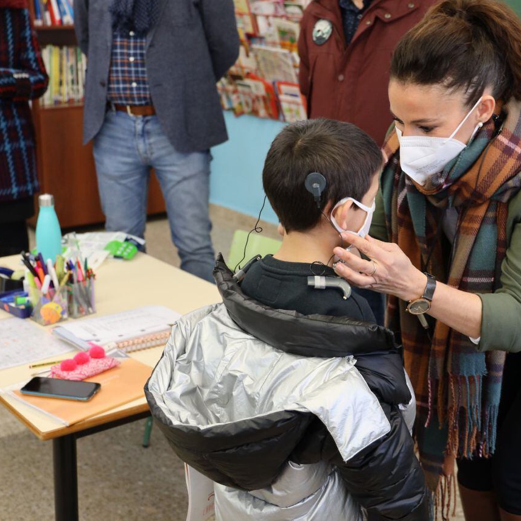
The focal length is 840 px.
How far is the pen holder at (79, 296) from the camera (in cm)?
208.4
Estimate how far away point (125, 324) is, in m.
1.99
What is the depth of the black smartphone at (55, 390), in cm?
166.4
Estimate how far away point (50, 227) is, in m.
2.31
